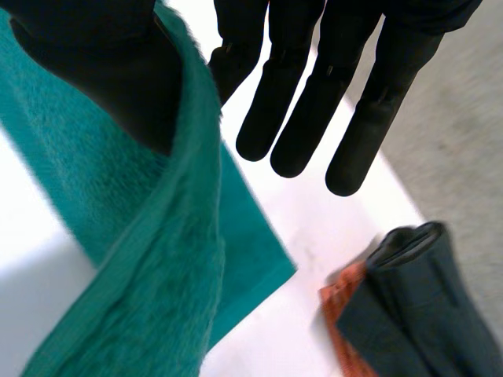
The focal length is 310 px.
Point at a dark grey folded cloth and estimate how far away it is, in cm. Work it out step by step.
Location: (416, 307)
Endpoints: (353, 344), (467, 294)
Apparent span = √((467 − 353)² + (344 − 294)²) = 124 px
True span ≈ 11.6 cm
Depth = focal length × true span / apparent span = 310 × 11.6 / 124 = 29.0 cm
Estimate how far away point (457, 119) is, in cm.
57.2
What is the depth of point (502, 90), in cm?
52.0
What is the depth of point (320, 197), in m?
0.455
